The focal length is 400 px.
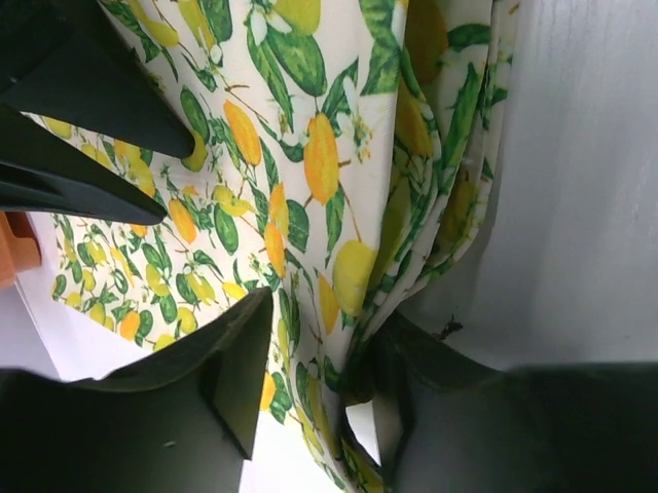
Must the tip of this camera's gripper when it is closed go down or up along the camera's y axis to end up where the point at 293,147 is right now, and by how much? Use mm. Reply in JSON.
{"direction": "up", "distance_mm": 45}

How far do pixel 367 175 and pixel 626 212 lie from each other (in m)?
0.060

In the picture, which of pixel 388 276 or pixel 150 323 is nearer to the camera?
pixel 388 276

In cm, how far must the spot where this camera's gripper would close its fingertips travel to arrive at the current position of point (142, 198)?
7.5

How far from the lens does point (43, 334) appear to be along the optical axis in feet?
1.966

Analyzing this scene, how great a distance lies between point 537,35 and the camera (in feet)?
0.295

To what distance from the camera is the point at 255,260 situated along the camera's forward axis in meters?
0.157

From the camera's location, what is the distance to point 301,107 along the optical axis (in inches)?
3.99

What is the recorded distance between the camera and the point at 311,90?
9.6cm

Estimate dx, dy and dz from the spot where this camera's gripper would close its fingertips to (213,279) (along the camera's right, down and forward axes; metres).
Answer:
(-0.048, -0.004, 0.034)

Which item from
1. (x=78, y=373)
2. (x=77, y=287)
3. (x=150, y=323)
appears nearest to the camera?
(x=150, y=323)

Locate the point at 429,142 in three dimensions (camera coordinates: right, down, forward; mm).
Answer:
(21, -24, 87)

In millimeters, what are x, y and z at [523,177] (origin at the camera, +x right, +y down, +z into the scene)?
(49, -19, 102)

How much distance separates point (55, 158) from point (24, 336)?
632 mm

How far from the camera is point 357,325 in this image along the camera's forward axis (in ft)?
0.346

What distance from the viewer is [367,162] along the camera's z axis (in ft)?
0.282

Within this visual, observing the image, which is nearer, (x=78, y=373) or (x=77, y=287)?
(x=77, y=287)

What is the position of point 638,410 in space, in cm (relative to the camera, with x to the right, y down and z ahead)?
(2.4, 1.3, 3.2)

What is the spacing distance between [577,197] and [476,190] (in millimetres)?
24

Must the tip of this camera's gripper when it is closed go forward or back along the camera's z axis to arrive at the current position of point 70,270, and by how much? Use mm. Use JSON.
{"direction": "forward", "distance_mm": 134}

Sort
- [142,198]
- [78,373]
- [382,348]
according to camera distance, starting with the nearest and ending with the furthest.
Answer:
[382,348] → [142,198] → [78,373]

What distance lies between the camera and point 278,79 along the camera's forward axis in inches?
4.20

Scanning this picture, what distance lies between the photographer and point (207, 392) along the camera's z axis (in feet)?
0.249

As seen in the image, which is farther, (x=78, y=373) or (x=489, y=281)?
(x=78, y=373)

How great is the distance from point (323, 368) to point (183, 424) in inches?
2.36

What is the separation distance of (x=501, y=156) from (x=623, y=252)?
0.120 ft
